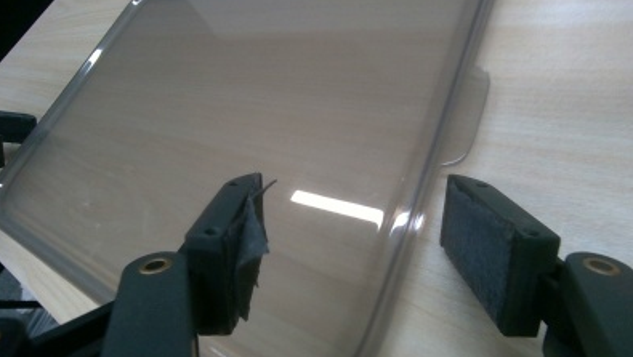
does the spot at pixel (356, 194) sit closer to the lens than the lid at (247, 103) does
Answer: Yep
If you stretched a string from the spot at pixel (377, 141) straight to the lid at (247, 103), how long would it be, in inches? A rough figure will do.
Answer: About 3 inches
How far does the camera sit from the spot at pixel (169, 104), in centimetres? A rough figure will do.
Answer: About 23 centimetres
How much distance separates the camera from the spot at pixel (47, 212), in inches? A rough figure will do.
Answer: About 9 inches
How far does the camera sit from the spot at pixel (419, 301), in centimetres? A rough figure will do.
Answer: About 12 centimetres
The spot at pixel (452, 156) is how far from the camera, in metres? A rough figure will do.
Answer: About 0.13 metres
